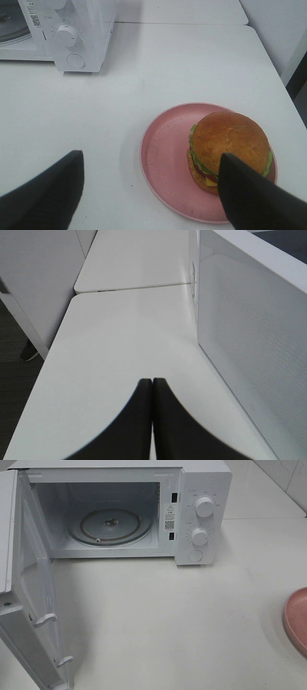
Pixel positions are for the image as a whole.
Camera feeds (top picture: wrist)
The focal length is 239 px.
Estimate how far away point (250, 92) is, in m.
0.506
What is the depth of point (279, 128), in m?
0.442
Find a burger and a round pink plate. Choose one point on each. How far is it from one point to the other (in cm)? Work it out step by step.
Burger: pixel (229, 145), depth ≈ 28.2 cm
Round pink plate: pixel (168, 158), depth ≈ 38.9 cm
Offset in the image plane ≈ 7.6 cm
Depth offset = 38.9 - 28.2 = 10.7 cm
Straight-line distance = √(offset in the image plane² + depth offset²) = √(7.6² + 10.7²) = 13.1 cm
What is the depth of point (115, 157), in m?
0.398
